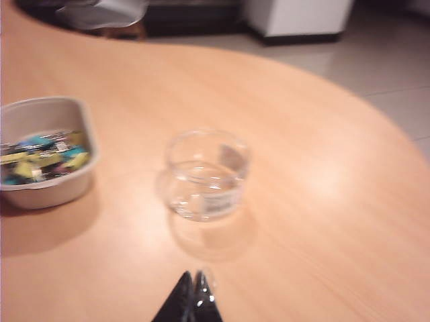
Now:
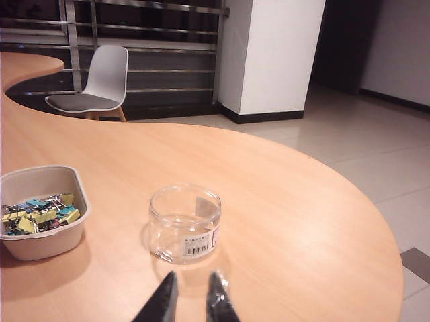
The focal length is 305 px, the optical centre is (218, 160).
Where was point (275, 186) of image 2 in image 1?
[310, 130]
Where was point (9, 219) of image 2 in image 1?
[9, 161]
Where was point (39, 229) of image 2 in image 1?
[42, 173]
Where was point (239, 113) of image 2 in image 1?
[267, 34]
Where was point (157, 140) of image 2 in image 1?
[176, 67]
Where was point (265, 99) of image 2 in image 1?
[298, 18]
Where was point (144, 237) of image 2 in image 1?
[159, 186]
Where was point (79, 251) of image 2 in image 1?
[88, 199]
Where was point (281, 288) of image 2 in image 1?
[313, 257]
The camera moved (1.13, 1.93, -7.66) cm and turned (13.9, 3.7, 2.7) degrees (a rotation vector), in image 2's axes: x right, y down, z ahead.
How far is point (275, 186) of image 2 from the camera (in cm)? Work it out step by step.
Same point in image 1: (310, 130)
Lens distortion: small
With the camera's turn undone = (310, 130) rotated by (-13.9, -3.7, -2.7) degrees = (289, 200)
Parallax in x = 289 − 275 = 14 px
Pixels from centre = 289 − 218 = 71 px
Depth = (focal length × move right − pixels from centre × move ahead) ÷ parallax = (305 × 1.13 − 71 × (-7.66)) ÷ 14 = (344.65 − (-543.86)) ÷ 14 = 888.51 ÷ 14 = 63.5 cm
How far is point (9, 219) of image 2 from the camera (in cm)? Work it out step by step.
Same point in image 1: (9, 161)
Lens distortion: small
With the camera's turn undone = (9, 161) rotated by (-13.9, -3.7, -2.7) degrees = (-28, 250)
Parallax in x = -28 − 9 = -37 px
Pixels from centre = -28 − 218 = -246 px
Depth = (focal length × move right − pixels from centre × move ahead) ÷ parallax = (305 × 1.13 − (-246) × (-7.66)) ÷ (-37) = (344.65 − 1884.36) ÷ (-37) = -1539.71 ÷ (-37) = 41.6 cm
